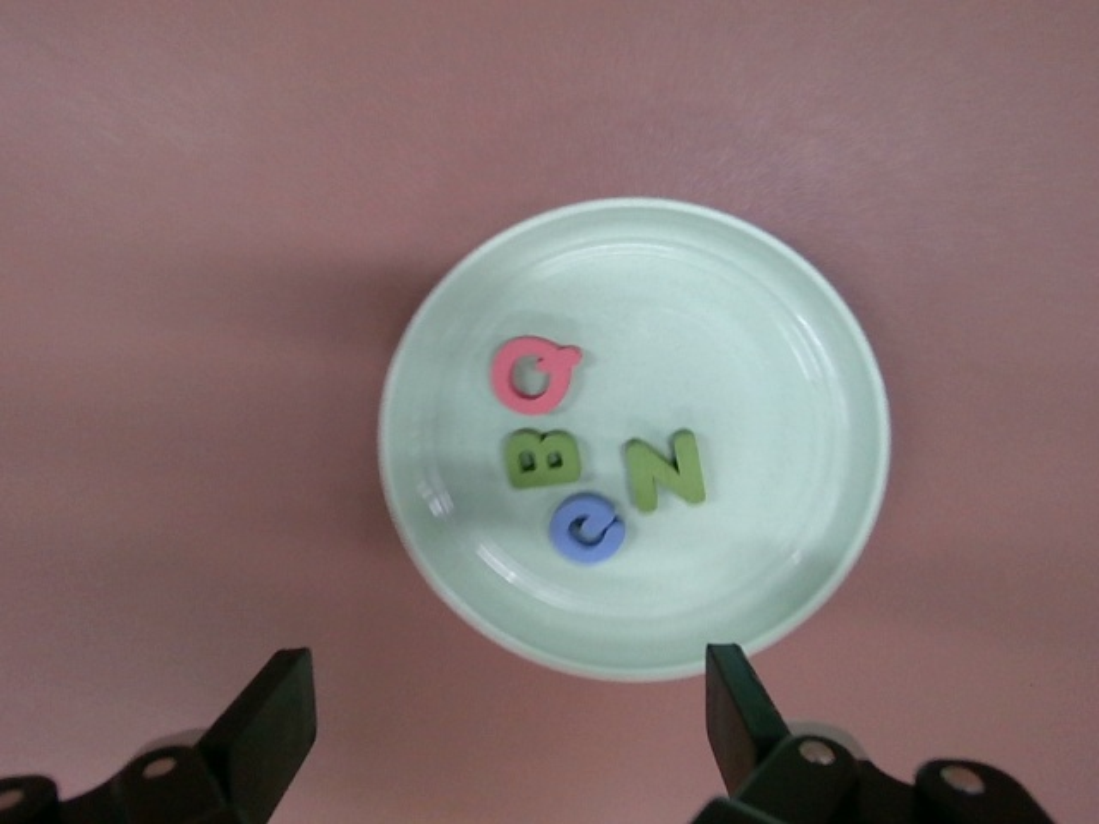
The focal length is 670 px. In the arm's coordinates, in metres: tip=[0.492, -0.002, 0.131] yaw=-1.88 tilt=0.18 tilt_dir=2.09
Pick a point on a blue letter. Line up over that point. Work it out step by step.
Blue letter: at (586, 527)
Spot straight below the gripper: (558, 487)
Error right in the picture: about 0.011 m
Error up in the picture: about -0.020 m
Picture right, in the arm's axes = (cos(yaw), sin(yaw)) = (cos(-1.88), sin(-1.88)) = (-0.304, -0.953)
Picture up, in the arm's axes = (-sin(yaw), cos(yaw)) = (0.953, -0.304)
Move = error right * picture right + error up * picture up = 0.011 * (-0.304, -0.953) + (-0.020) * (0.953, -0.304) = (-0.022, -0.004) m
New position = tip + move = (0.492, -0.002) + (-0.022, -0.004) = (0.470, -0.006) m
Distance to move = sqrt((-0.022)^2 + (-0.004)^2) = 0.022 m
Lined up to begin with (within 0.02 m)? 0.022 >= 0.02, so no
